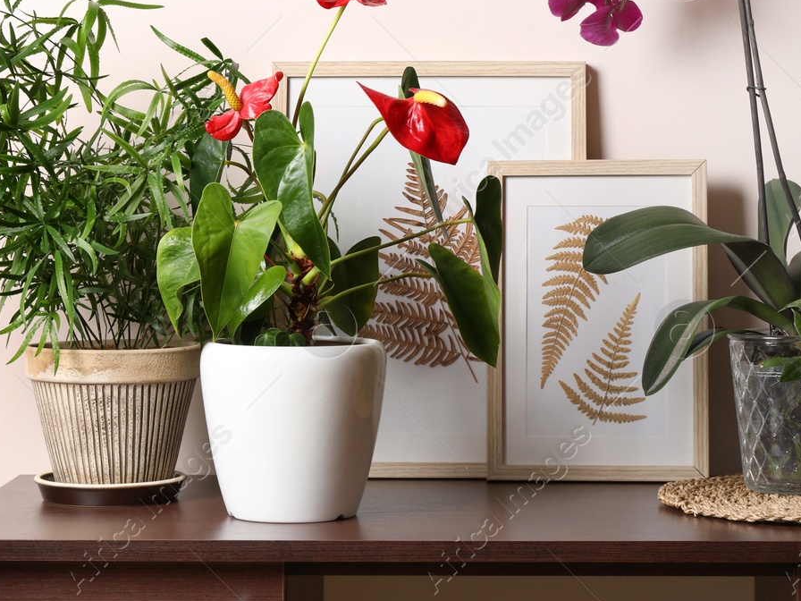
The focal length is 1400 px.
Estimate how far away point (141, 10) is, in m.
1.57
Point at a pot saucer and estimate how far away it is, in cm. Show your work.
Position in the image: (109, 491)
Endpoints: (40, 491), (177, 492)
Span in pixels = √((177 - 40)² + (492 - 491)²) = 137 px
True span ≈ 13.2 cm
Depth = focal length × true span / span in pixels = 1400 × 13.2 / 137 = 134.9 cm
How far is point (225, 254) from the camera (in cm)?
119.3
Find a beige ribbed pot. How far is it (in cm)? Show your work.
Position in the image: (113, 410)
Endpoints: (40, 422), (191, 398)
Span in pixels = √((191 - 40)² + (422 - 398)²) = 153 px
True span ≈ 14.7 cm
Depth = focal length × true span / span in pixels = 1400 × 14.7 / 153 = 134.5 cm
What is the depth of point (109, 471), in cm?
134.2
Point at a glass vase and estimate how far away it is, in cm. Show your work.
Position in the image: (771, 417)
Endpoints: (755, 334), (787, 494)
Span in pixels = √((787 - 755)² + (494 - 334)²) = 163 px
True span ≈ 15.9 cm
Depth = focal length × true span / span in pixels = 1400 × 15.9 / 163 = 136.6 cm
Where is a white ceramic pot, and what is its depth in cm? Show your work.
Position in the image: (293, 427)
Endpoints: (257, 520), (326, 338)
Span in pixels = √((326 - 257)² + (520 - 338)²) = 195 px
True span ≈ 17.6 cm
Depth = focal length × true span / span in pixels = 1400 × 17.6 / 195 = 126.4 cm
